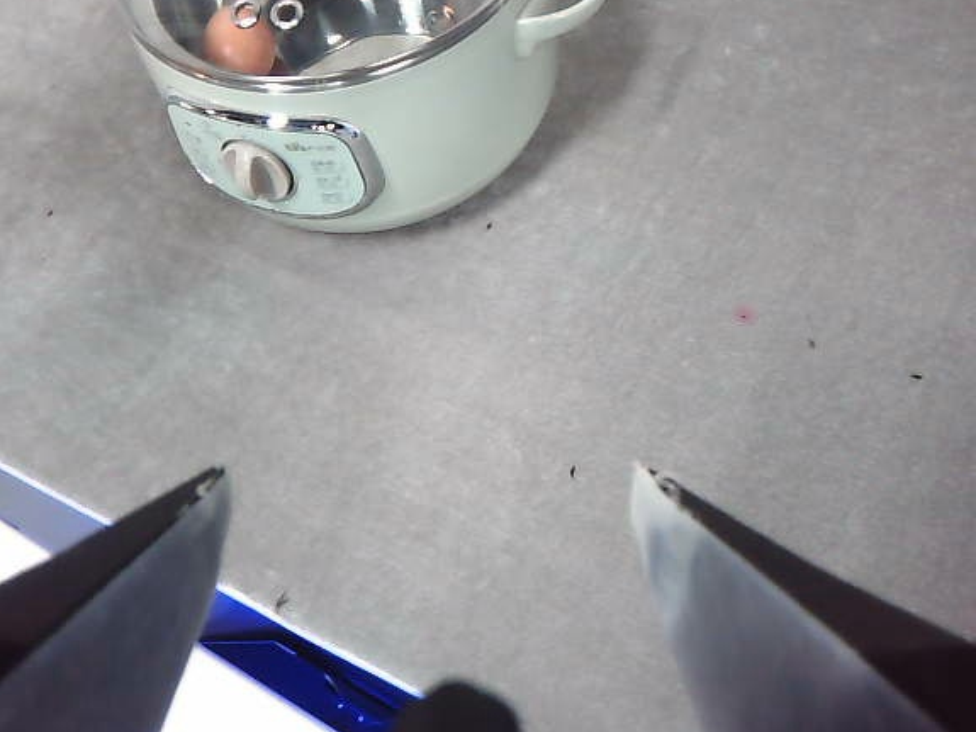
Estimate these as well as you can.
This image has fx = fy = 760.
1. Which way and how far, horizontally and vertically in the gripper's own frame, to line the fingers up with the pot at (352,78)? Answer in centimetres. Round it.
4 left and 6 up
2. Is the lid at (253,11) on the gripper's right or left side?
left
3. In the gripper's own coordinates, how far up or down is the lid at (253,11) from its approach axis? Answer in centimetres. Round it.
9 up
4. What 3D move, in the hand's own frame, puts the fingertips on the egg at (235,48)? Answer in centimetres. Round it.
12 left, 7 up and 37 forward
